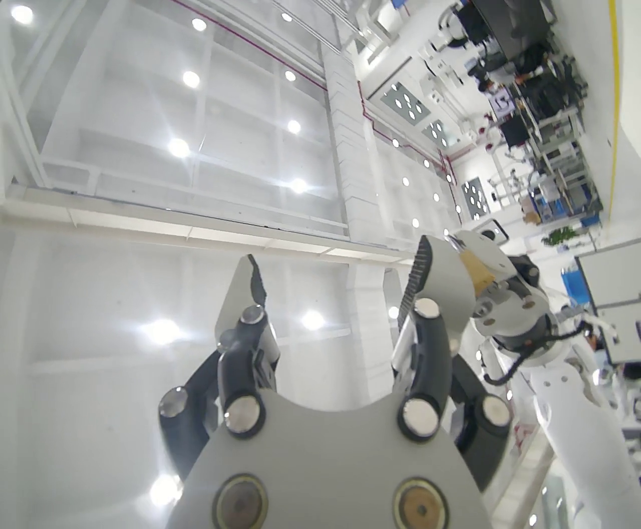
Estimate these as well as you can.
| the spot at [571, 212] camera distance | 4.34 metres |
| straight-line distance the spot at [375, 284] to the spot at [190, 340] | 3.39 metres |
| direct distance the spot at [510, 80]–the spot at [472, 50] | 0.73 metres |
| the spot at [190, 340]/the spot at [375, 284] farther from lens | the spot at [375, 284] |
| camera range to the spot at [510, 80] | 3.36 metres |
| measured depth of the spot at [472, 50] | 3.29 metres |
